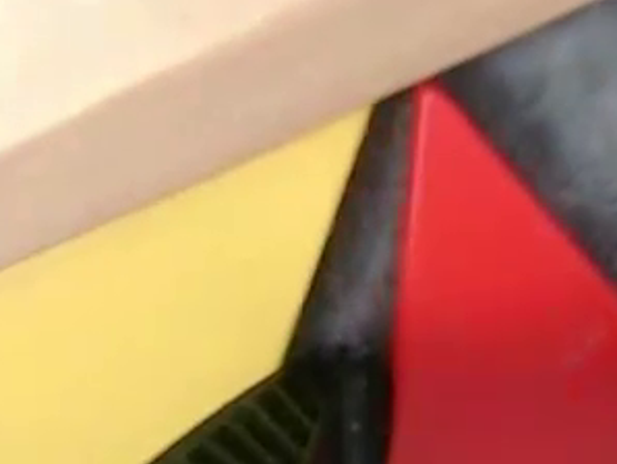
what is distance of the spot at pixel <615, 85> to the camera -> Depth: 9.9 cm.
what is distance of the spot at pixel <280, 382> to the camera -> Depth: 10.9 cm.
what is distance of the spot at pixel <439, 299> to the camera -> Depth: 10.4 cm.
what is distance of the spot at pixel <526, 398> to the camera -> Depth: 10.9 cm.
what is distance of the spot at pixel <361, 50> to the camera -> Depth: 9.3 cm.
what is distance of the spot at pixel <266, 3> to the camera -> Depth: 9.4 cm.
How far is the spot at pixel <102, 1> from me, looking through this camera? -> It's 9.7 cm away.
